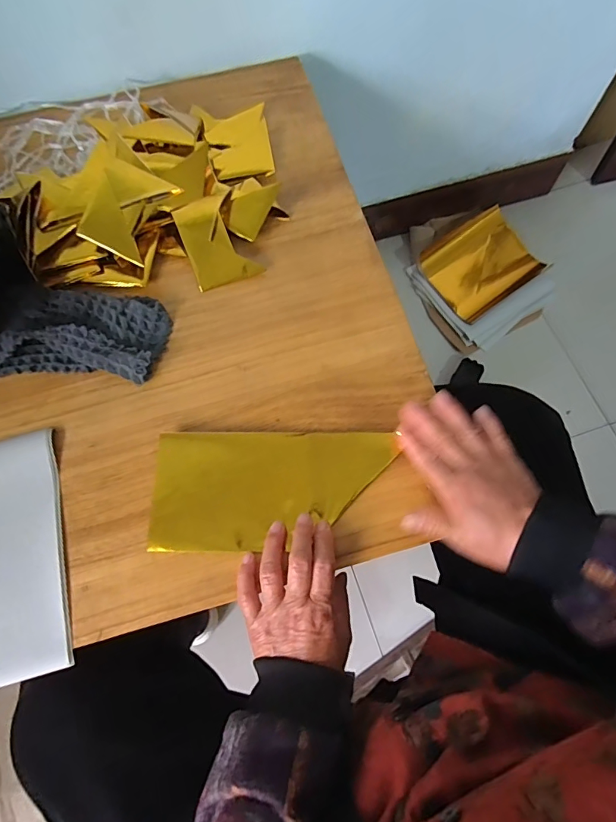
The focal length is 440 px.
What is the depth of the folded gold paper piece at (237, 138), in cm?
55.5
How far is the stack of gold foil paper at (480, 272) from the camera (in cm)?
102.7
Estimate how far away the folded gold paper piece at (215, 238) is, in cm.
49.9
